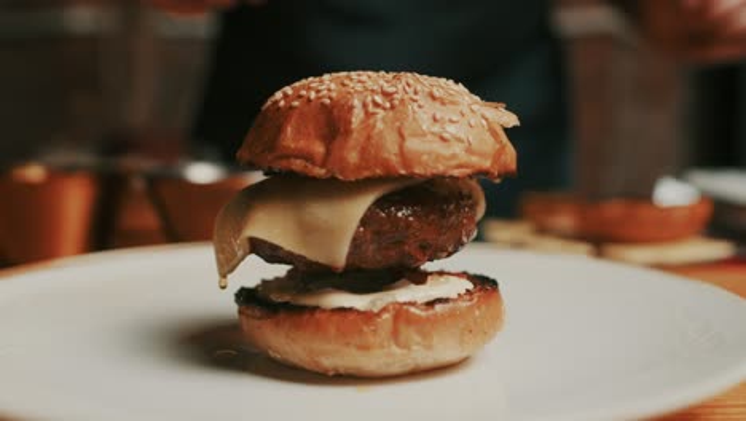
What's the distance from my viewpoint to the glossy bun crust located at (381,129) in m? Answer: 0.564 metres.
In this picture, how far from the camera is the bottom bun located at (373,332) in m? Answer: 0.557 metres.
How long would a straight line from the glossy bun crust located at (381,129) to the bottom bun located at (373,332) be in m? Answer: 0.080 metres.
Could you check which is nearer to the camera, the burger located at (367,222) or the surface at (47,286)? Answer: The burger located at (367,222).
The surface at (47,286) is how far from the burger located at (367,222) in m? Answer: 0.180 metres.
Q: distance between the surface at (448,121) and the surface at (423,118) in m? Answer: 0.011 metres.
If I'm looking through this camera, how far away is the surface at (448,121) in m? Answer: 0.579 metres.
